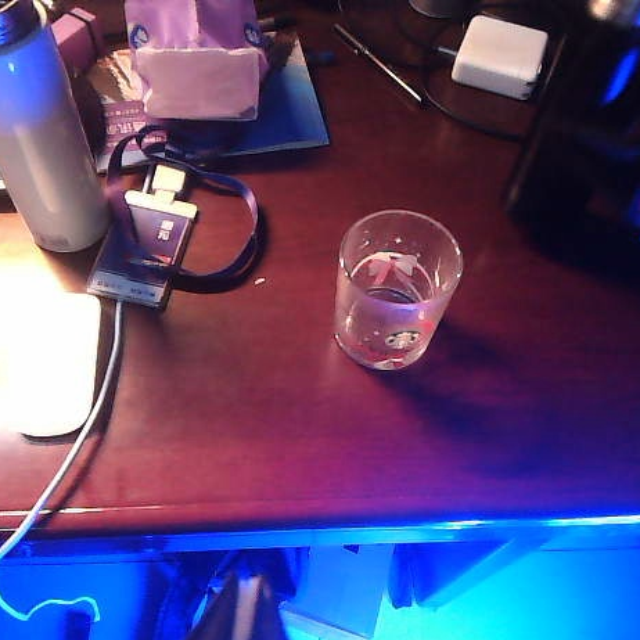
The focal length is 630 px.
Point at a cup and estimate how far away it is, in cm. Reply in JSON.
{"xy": [399, 273], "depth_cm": 44.9}
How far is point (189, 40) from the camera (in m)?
0.494
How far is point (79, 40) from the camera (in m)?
0.586
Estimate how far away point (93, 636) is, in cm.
110.6
